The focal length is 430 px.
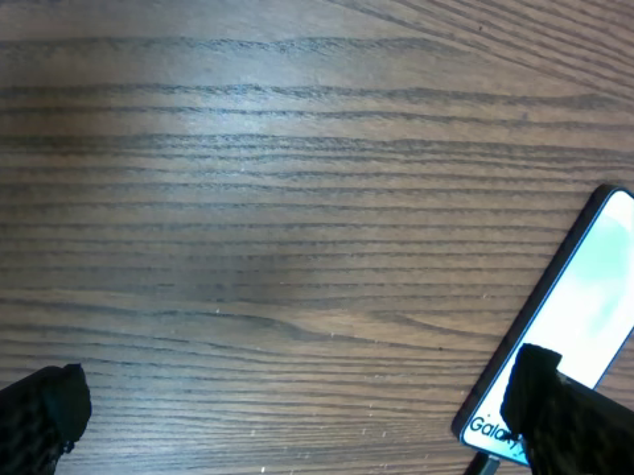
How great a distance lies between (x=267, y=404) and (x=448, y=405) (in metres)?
0.103

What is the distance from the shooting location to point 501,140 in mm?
204

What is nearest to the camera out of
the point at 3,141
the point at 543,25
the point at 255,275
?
the point at 3,141

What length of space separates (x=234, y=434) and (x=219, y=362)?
39 millimetres

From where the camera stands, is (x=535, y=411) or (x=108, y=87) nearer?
(x=535, y=411)

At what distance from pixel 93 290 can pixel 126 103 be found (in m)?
0.070

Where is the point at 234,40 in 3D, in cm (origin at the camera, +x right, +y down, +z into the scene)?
(-3.0, -7.0, 15.0)

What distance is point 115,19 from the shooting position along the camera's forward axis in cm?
13.5

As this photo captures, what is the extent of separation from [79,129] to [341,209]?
10.4 centimetres

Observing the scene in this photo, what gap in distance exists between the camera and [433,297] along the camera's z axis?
0.214m

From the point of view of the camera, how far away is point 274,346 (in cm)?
18.8

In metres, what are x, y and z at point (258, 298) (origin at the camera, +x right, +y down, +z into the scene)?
(-0.025, 0.026, 0.179)

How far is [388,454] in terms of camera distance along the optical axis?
231 mm

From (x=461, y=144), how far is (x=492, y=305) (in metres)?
0.087

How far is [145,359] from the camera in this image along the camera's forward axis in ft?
0.550

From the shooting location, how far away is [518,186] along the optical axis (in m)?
0.215

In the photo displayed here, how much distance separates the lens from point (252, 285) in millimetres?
177

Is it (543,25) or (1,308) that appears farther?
(543,25)

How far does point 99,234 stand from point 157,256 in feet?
0.073

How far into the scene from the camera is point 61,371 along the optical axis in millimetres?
85

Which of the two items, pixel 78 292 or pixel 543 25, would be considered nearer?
pixel 78 292

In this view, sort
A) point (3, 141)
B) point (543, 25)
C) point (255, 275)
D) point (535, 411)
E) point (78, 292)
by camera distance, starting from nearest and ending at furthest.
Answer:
point (535, 411), point (3, 141), point (78, 292), point (255, 275), point (543, 25)

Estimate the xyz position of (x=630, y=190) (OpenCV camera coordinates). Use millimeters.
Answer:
(168, -25, 244)
